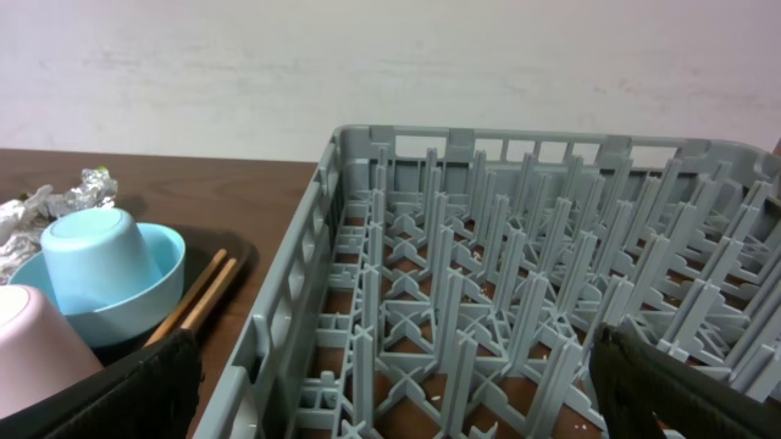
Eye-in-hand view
Which way is the small light-blue bowl near <110, 324> from the fingertips, left or right, and how far? Measure in cm. Reply in plain English.
Answer:
19.7 cm to the left, approximately.
In gripper-forward terms, how far away is the small light-blue bowl near <110, 324> from the tips? Measure in cm. Reply in plain English.
Answer:
Approximately 14.8 cm.
